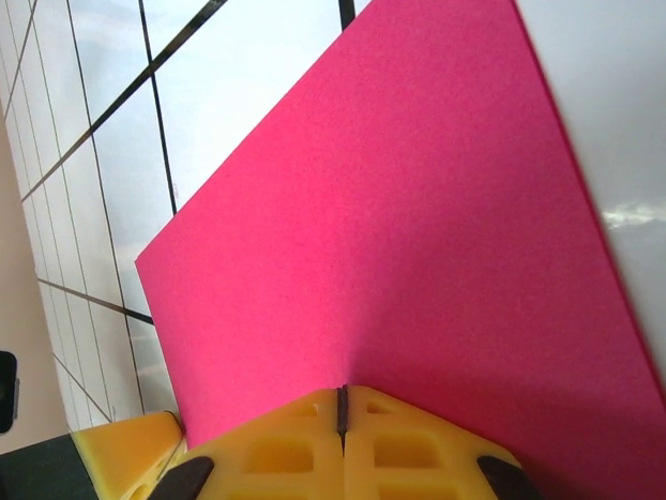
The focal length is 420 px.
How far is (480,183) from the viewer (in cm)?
6.4

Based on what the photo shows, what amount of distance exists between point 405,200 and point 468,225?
0.013 metres

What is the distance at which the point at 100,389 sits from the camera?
1.113 ft

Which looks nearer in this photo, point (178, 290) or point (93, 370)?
point (178, 290)

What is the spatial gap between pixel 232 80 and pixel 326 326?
0.225 feet

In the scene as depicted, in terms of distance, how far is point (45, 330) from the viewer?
56.8 centimetres

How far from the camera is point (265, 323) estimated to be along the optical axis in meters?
0.119

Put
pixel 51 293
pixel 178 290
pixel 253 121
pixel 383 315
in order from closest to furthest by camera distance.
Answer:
pixel 383 315 < pixel 253 121 < pixel 178 290 < pixel 51 293

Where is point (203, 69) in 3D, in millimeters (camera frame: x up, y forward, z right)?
(53, 123, -37)

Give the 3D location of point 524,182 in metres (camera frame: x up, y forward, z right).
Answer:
(0.009, 0.059, 0.027)

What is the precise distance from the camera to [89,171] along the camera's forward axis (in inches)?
9.71

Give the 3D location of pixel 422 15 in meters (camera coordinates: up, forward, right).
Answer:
(0.037, 0.067, 0.014)

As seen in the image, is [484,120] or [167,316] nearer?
[484,120]

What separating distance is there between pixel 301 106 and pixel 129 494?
0.543ft

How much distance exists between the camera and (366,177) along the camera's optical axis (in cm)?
8.1

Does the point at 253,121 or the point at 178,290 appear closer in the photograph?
the point at 253,121

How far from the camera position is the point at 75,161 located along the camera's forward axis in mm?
268

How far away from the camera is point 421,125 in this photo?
0.070 meters

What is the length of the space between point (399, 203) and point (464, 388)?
3.4cm

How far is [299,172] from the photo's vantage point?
9.6 centimetres

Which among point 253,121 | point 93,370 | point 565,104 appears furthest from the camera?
point 93,370

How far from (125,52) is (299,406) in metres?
0.160

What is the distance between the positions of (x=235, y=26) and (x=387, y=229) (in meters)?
0.070
